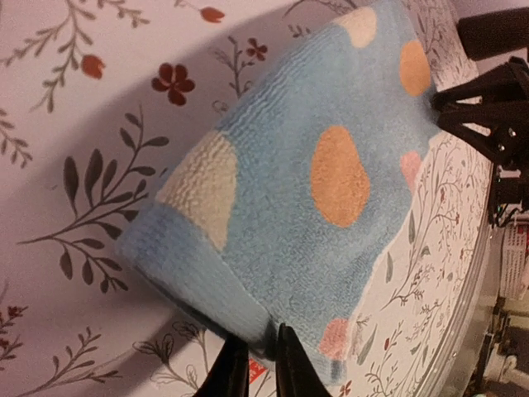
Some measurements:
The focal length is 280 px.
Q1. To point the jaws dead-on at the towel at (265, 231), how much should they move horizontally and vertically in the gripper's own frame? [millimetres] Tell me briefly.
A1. Go 1 millimetre to the right and 29 millimetres up.

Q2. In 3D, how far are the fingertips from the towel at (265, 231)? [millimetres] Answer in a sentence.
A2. Measured from the fingertips, the towel at (265, 231) is 40 millimetres away.

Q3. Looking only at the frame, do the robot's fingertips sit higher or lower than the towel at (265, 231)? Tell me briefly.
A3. The robot's fingertips are lower in the frame.

